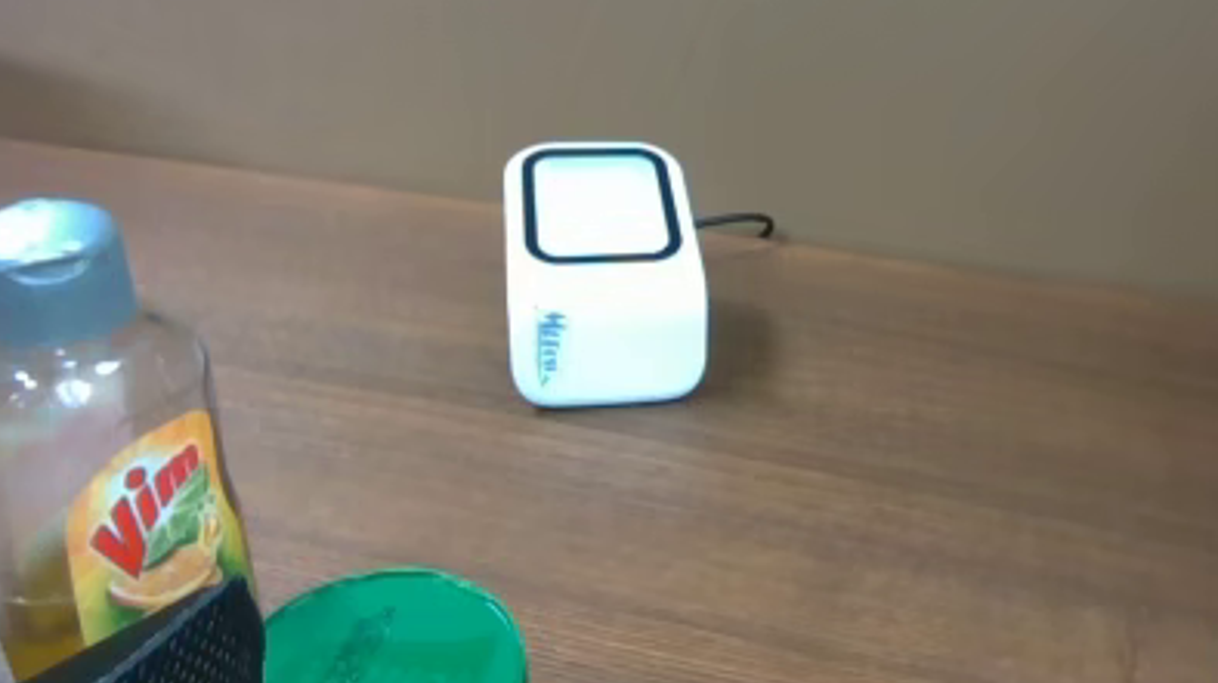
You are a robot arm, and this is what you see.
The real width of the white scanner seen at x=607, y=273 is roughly 3.4 in.
